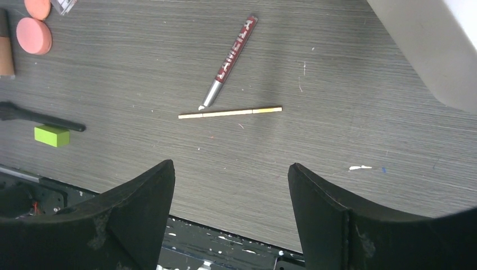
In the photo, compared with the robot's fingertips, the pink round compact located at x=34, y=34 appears higher.
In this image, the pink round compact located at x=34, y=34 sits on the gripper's left.
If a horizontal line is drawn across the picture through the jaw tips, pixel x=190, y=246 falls below it.
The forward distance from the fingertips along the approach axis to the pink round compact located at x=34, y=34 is 29.6 centimetres.
